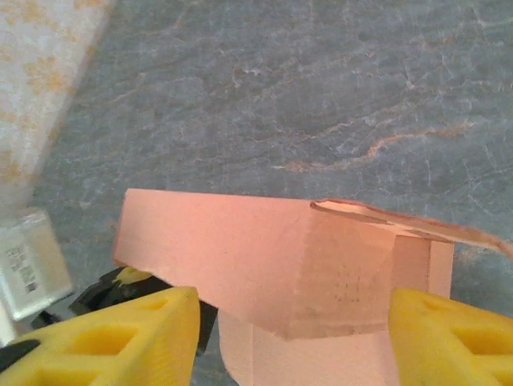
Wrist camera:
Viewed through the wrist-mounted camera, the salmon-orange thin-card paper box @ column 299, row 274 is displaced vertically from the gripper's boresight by 0.3 cm up.
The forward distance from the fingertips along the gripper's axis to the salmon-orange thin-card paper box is 0.8 cm.
